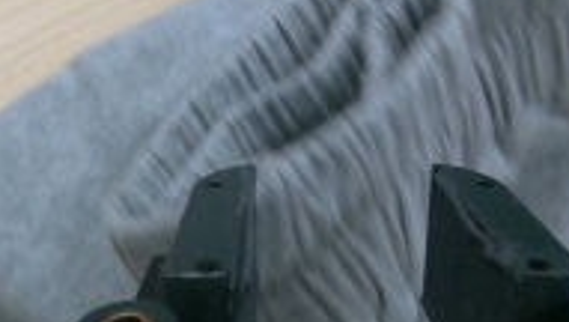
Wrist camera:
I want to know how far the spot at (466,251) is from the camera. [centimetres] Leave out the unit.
8.3
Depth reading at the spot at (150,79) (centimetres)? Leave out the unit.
23.4
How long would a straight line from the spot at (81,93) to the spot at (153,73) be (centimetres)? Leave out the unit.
2.7
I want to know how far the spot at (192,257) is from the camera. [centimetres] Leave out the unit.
7.4
